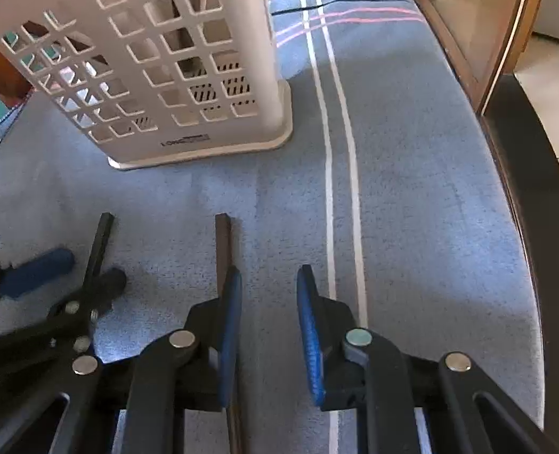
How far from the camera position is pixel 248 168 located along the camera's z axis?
0.189 metres

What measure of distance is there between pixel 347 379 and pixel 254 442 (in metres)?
0.083

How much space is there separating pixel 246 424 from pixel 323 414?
1.37 inches

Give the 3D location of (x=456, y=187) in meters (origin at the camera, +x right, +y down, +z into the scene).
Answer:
(0.089, -0.018, 0.148)

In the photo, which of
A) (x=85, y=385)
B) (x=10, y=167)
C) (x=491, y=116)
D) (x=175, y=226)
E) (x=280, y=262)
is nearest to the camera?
(x=85, y=385)

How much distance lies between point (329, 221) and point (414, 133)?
70 mm

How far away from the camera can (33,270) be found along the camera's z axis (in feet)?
0.499

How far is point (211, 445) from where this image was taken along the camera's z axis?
12.7cm

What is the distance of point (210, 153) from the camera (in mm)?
196

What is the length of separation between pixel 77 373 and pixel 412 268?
0.134 m

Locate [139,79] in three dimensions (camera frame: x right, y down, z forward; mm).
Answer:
(-68, -70, 138)

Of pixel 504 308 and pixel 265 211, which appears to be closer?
pixel 504 308

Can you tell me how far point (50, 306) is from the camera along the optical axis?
0.171 m

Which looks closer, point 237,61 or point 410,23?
point 237,61

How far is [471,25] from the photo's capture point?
61.7 centimetres

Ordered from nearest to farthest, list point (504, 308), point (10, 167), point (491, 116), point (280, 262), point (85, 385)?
1. point (85, 385)
2. point (504, 308)
3. point (280, 262)
4. point (10, 167)
5. point (491, 116)

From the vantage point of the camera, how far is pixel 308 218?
0.166 m

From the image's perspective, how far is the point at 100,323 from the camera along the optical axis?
16.2cm

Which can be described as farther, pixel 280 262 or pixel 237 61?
pixel 280 262

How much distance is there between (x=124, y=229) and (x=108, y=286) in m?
0.047

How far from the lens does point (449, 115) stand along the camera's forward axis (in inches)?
6.48

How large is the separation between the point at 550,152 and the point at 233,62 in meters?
0.871

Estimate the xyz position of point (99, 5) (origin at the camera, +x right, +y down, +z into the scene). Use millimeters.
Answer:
(-72, -86, 93)
